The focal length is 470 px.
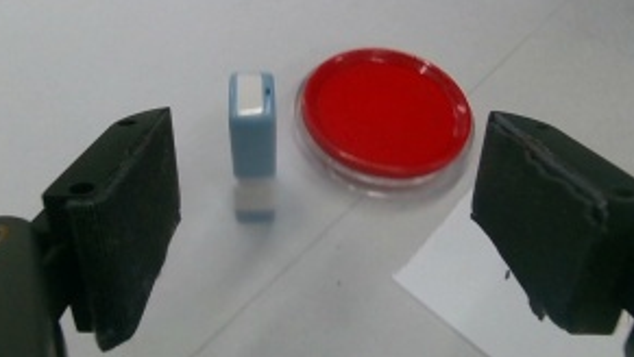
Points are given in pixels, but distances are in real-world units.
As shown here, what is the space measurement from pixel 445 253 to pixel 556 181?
106mm

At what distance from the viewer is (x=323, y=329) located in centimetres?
16.5

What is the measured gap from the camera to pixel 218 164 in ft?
0.665

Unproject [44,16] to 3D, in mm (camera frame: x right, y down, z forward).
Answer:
(-147, -88, 249)

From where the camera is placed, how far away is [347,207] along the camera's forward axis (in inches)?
7.71

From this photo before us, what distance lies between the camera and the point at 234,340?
15.9 cm

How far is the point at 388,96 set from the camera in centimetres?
21.8

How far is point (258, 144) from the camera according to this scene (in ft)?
0.511

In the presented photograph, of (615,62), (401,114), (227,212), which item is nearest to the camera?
(227,212)

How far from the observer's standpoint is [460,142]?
205mm

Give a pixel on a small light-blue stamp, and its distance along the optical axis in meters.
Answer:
(253, 131), 0.152 meters

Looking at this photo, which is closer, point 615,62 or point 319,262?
point 319,262

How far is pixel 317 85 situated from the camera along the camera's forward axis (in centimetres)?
21.5

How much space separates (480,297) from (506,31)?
16.9 cm

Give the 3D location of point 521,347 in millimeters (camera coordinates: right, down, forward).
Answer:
(72, 60, 169)

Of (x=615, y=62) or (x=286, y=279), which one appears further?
(x=615, y=62)

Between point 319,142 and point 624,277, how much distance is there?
13.1 cm

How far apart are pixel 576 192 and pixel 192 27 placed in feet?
0.728
